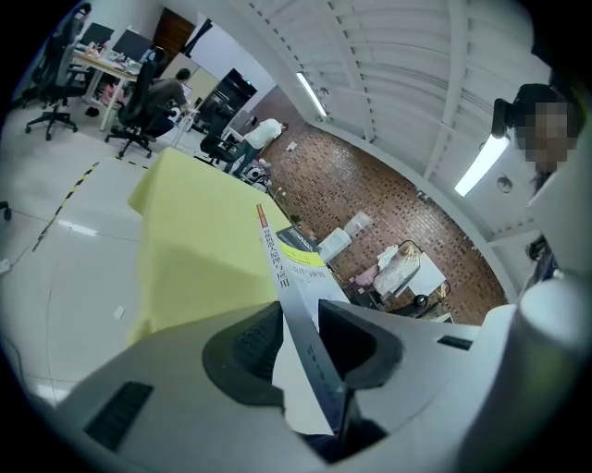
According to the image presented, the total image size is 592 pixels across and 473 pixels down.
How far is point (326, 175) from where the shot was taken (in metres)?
3.166

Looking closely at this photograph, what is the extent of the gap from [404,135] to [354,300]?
10.089 ft

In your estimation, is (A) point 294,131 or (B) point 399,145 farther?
(A) point 294,131

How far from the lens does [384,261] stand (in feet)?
6.203

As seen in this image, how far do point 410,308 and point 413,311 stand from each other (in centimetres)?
10.3

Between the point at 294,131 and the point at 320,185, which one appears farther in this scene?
the point at 294,131

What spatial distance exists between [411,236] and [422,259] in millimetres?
599

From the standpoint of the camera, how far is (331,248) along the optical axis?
2.450 meters

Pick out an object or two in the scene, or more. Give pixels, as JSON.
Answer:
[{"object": "yellow-and-white book", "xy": [282, 263]}, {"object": "table", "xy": [195, 230]}]

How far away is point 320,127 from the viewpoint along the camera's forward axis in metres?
3.537

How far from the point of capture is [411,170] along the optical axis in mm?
2205

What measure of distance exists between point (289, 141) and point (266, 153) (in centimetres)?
92.8

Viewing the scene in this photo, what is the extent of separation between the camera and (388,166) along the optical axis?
8.085ft

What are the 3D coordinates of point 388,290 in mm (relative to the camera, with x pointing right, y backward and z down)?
(1321, -1708, 743)

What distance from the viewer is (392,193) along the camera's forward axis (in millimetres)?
2372

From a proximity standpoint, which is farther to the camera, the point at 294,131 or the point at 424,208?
the point at 294,131

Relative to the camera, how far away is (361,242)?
99.96 inches

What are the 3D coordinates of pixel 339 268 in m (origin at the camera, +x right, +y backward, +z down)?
(0.889, -2.645, 0.593)
